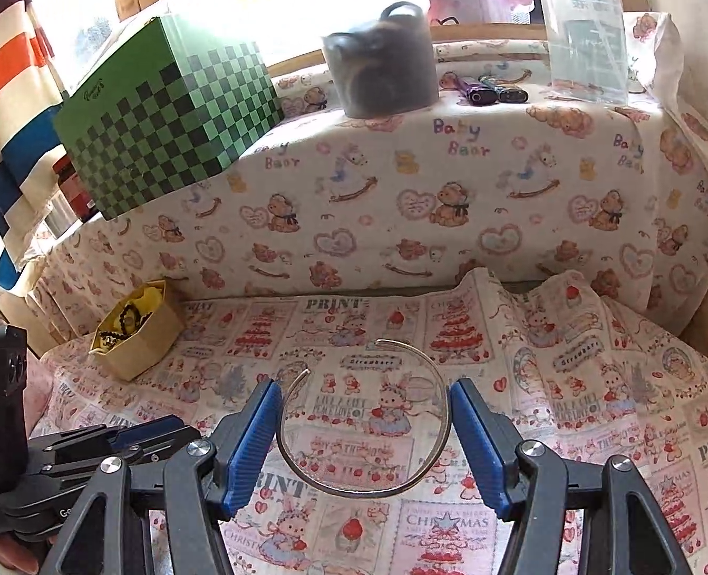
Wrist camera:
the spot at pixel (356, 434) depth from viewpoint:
19.0 cm.
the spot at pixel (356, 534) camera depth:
13.8 cm.
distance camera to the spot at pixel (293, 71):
29.4 cm.
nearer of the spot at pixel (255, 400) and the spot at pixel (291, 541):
The spot at pixel (255, 400).
